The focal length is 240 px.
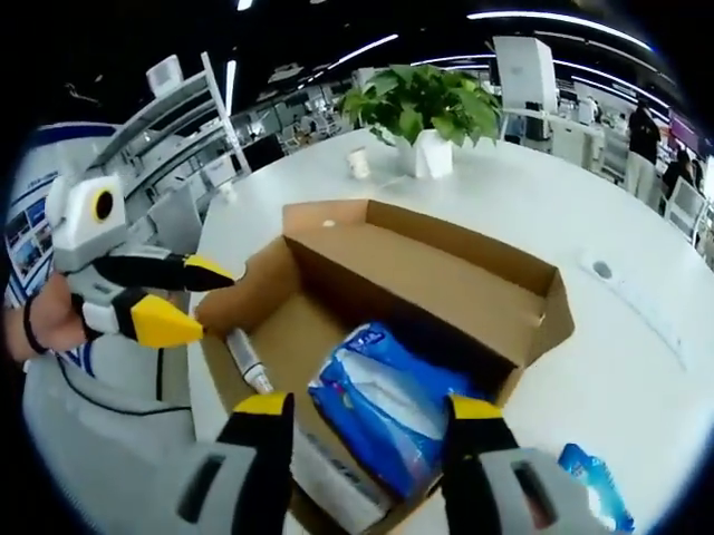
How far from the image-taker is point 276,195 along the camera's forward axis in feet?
2.304

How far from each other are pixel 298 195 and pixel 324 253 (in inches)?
19.36

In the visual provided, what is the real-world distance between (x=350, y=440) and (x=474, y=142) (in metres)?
0.625

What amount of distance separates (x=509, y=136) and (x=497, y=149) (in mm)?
3254

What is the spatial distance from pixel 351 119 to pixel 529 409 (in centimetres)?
62.5

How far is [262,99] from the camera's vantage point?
3886 mm

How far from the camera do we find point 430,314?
0.157m

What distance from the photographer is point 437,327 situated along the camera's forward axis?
0.156m

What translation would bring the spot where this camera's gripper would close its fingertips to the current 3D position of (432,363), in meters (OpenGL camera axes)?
(0.035, 0.001, -0.029)

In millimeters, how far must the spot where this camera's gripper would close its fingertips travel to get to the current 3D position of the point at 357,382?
40

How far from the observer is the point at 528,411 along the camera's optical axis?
155 millimetres

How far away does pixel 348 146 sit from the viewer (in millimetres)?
1012

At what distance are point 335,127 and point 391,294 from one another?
5.838m

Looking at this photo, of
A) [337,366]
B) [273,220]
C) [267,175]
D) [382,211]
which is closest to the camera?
[337,366]

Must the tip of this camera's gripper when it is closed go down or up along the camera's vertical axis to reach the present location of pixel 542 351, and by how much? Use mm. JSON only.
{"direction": "up", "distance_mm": 18}

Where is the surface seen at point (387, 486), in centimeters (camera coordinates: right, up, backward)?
(1.6, -16.3, -14.1)

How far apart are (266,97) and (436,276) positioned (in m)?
6.360

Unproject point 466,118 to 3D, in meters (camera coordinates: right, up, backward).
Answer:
(0.210, 0.357, -0.372)

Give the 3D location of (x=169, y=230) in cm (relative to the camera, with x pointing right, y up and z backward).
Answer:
(-114.0, 32.7, -96.5)

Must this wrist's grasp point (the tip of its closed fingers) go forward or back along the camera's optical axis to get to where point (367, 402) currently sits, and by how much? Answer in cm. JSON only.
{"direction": "forward", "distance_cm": 2.0}

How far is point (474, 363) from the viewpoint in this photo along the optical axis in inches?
5.56

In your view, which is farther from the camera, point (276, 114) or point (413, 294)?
point (276, 114)

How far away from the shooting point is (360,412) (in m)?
0.148

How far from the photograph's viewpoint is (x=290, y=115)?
14.388 feet

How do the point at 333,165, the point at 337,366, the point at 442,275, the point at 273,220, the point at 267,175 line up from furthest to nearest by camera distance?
the point at 267,175, the point at 333,165, the point at 273,220, the point at 442,275, the point at 337,366

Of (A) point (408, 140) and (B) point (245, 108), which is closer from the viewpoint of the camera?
(A) point (408, 140)

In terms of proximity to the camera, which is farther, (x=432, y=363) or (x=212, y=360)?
(x=212, y=360)
